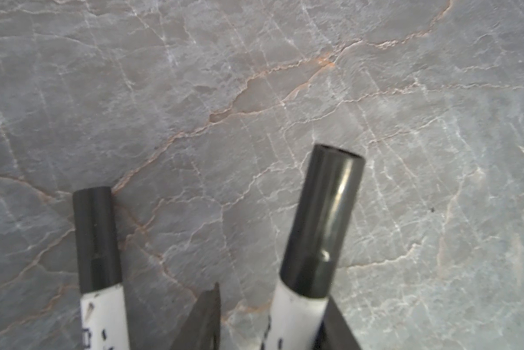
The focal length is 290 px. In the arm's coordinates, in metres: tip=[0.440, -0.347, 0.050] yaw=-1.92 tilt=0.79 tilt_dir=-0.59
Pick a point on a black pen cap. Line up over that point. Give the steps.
Black pen cap: pixel (99, 257)
Going straight down, the gripper lands at: (257, 310)
Error right in the image: about -0.053 m
Error up in the image: about 0.015 m
Image right, in the arm's axes = (cos(yaw), sin(yaw)) = (cos(-1.92), sin(-1.92)) = (-0.342, -0.940)
Image up, in the arm's axes = (-sin(yaw), cos(yaw)) = (0.940, -0.342)
Move = error right * image right + error up * image up = -0.053 * (-0.342, -0.940) + 0.015 * (0.940, -0.342) = (0.032, 0.045) m
Goal = tip + move = (0.440, -0.347) + (0.032, 0.045) = (0.472, -0.302) m
Distance to move = sqrt(0.032^2 + 0.045^2) = 0.055 m
Lined up before moving (within 0.02 m)? 0.055 >= 0.02, so no
